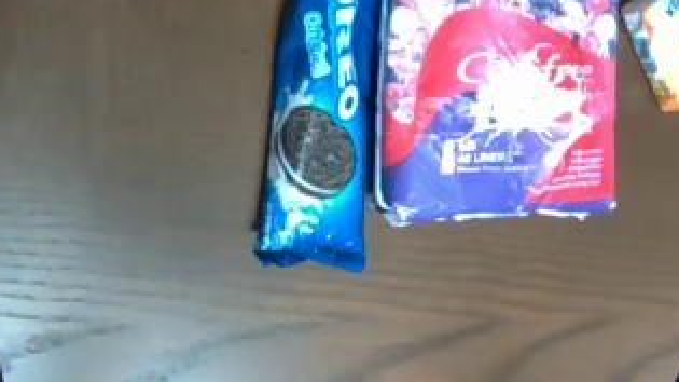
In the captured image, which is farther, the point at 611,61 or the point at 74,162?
the point at 611,61

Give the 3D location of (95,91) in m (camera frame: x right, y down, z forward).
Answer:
(-0.116, -0.048, 0.330)

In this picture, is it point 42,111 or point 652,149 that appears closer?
point 42,111

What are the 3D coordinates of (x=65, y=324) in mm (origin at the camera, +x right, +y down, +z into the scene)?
(-134, 65, 345)

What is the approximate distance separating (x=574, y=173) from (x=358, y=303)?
0.14m

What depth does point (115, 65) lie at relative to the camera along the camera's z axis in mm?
332

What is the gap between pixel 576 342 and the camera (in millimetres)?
455

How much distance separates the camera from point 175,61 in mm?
341

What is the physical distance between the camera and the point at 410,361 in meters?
0.41

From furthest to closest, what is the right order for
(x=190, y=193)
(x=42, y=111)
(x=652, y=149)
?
1. (x=652, y=149)
2. (x=190, y=193)
3. (x=42, y=111)

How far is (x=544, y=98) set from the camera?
1.120 feet

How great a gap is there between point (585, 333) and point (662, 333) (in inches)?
2.54

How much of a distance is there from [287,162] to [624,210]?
0.771ft

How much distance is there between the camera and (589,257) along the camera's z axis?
0.45 m

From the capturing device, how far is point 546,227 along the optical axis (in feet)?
1.42

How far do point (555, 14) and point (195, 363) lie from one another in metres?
0.26

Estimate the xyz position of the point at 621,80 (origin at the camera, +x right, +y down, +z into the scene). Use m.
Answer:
(0.176, -0.069, 0.434)

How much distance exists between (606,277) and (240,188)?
9.74 inches

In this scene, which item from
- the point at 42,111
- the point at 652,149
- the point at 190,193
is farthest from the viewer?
the point at 652,149

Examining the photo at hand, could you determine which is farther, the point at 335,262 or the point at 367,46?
the point at 335,262

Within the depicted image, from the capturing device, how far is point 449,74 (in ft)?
1.08

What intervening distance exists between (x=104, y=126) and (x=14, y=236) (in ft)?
0.22

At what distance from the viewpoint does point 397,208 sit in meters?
0.34
